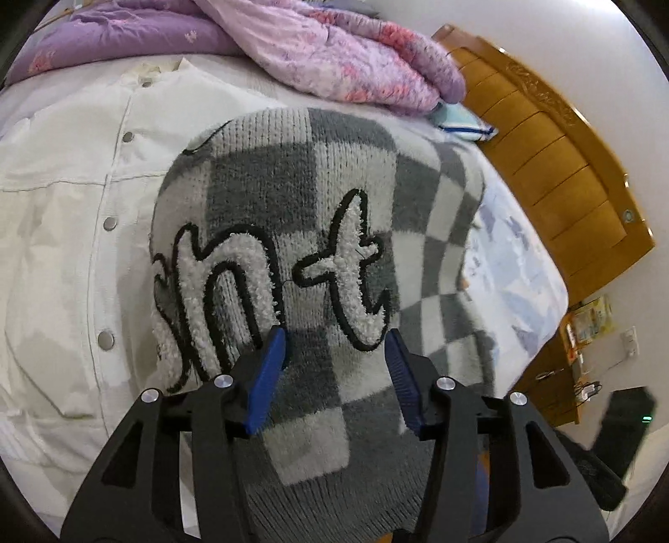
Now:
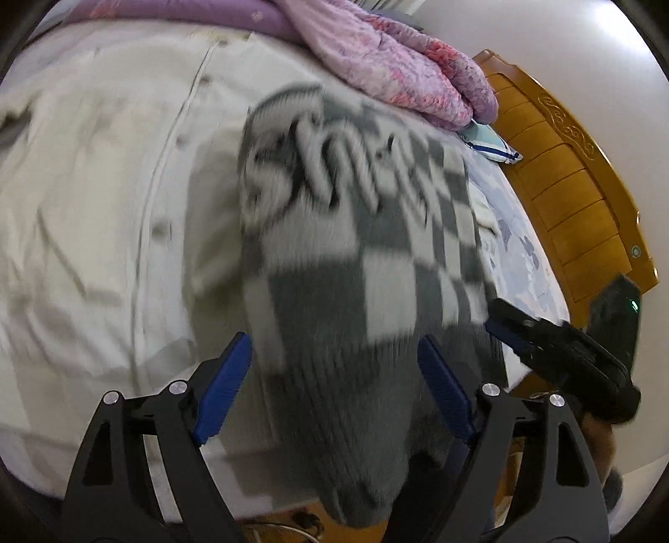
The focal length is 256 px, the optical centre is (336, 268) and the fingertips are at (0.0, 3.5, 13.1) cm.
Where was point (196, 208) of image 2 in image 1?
[132, 306]
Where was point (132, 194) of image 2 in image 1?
[74, 301]
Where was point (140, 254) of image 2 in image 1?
[95, 367]
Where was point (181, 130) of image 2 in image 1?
[107, 210]
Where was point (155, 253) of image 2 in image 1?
[106, 363]
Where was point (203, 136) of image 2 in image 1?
[129, 212]
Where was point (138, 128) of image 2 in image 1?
[68, 215]
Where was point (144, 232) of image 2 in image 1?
[92, 344]
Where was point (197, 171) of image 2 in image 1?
[127, 260]
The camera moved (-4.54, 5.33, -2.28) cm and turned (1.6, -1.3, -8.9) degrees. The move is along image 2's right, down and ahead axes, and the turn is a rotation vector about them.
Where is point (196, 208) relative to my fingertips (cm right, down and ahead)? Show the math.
Match in image 1: (132, 306)
Lens distortion: too large to triangulate
Estimated depth ≈ 17.0 cm
Right of the camera ≈ -10.7 cm
Down from the camera ≈ -4.5 cm
Offset = (right, down, depth) − fingertips = (-10.7, -4.5, 17.0) − (0.0, 3.5, 13.1) = (-10.7, -8.0, 3.9) cm
Would the fingertips close on that exact spot? no
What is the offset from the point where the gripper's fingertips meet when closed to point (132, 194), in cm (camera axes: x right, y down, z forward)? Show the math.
Match in image 1: (74, 301)
Lens distortion: too large to triangulate
Estimated depth ≈ 13.4 cm
Right of the camera ≈ -14.7 cm
Down from the camera ≈ -5.3 cm
Offset = (right, down, depth) − fingertips = (-14.7, -5.3, 13.4) − (0.0, 3.5, 13.1) = (-14.7, -8.8, 0.3) cm
Would the fingertips close on that exact spot? no
